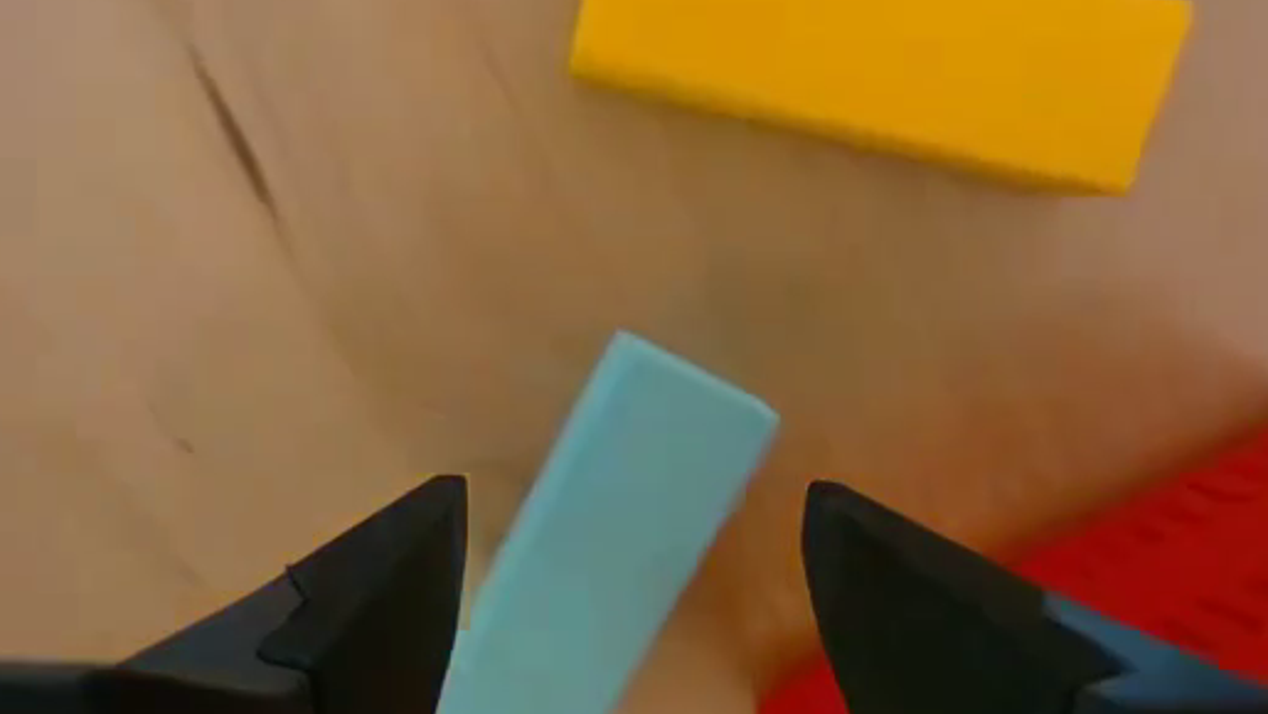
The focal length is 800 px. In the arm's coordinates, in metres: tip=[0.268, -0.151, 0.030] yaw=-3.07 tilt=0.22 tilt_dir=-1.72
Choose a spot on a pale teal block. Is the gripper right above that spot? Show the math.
Pale teal block: at (611, 547)
Spot straight below the gripper: (605, 454)
Error right in the picture ≈ 0.002 m
Error up in the picture ≈ -0.018 m
Picture right, in the arm's axes = (cos(yaw), sin(yaw)) = (cos(-3.07), sin(-3.07)) = (-0.997, -0.072)
Picture up, in the arm's axes = (-sin(yaw), cos(yaw)) = (0.072, -0.997)
Move = error right * picture right + error up * picture up = 0.002 * (-0.997, -0.072) + (-0.018) * (0.072, -0.997) = (-0.003, 0.018) m
New position = tip + move = (0.268, -0.151) + (-0.003, 0.018) = (0.265, -0.133) m
Length of the move = sqrt((-0.003)^2 + 0.018^2) = 0.018 m
Lined up (within 0.02 m)? 0.018 < 0.02, so yes
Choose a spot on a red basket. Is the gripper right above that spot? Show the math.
Red basket: at (1215, 587)
Spot straight below the gripper: (605, 454)
Error right in the picture ≈ 0.101 m
Error up in the picture ≈ -0.020 m
Picture right, in the arm's axes = (cos(yaw), sin(yaw)) = (cos(-3.07), sin(-3.07)) = (-0.997, -0.072)
Picture up, in the arm's axes = (-sin(yaw), cos(yaw)) = (0.072, -0.997)
Move = error right * picture right + error up * picture up = 0.101 * (-0.997, -0.072) + (-0.020) * (0.072, -0.997) = (-0.102, 0.013) m
New position = tip + move = (0.268, -0.151) + (-0.102, 0.013) = (0.166, -0.138) m
Length of the move = sqrt((-0.102)^2 + 0.013^2) = 0.103 m
Lined up (within 0.02 m)? 0.103 >= 0.02, so no
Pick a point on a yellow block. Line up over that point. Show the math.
Yellow block: at (882, 45)
Spot straight below the gripper: (605, 454)
Error right in the picture ≈ 0.043 m
Error up in the picture ≈ 0.068 m
Picture right, in the arm's axes = (cos(yaw), sin(yaw)) = (cos(-3.07), sin(-3.07)) = (-0.997, -0.072)
Picture up, in the arm's axes = (-sin(yaw), cos(yaw)) = (0.072, -0.997)
Move = error right * picture right + error up * picture up = 0.043 * (-0.997, -0.072) + 0.068 * (0.072, -0.997) = (-0.038, -0.071) m
New position = tip + move = (0.268, -0.151) + (-0.038, -0.071) = (0.230, -0.222) m
Length of the move = sqrt((-0.038)^2 + (-0.071)^2) = 0.081 m
Already lined up (within 0.02 m)? 0.081 >= 0.02, so no
